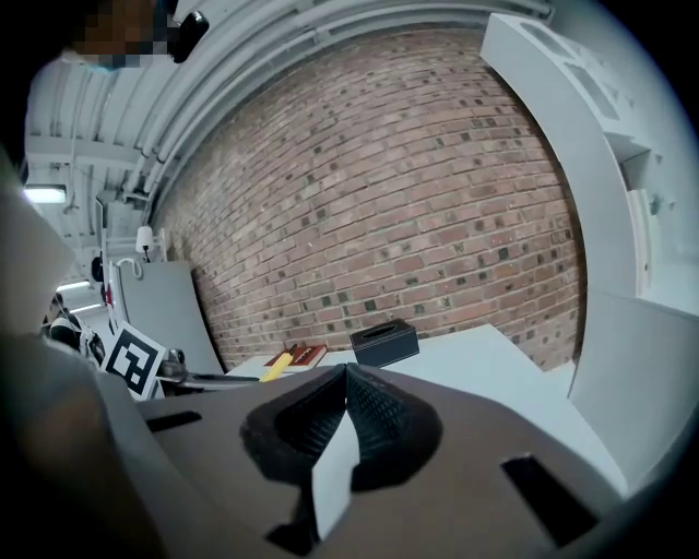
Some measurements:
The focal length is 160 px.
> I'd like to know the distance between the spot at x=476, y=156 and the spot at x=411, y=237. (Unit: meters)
0.413 m
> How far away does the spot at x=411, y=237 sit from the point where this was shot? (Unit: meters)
0.549 m
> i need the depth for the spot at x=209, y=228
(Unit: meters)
0.857 m
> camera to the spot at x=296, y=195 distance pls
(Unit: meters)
0.651 m
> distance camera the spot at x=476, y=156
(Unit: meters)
0.428 m
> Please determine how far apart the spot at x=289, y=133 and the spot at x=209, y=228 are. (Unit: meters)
0.767 m
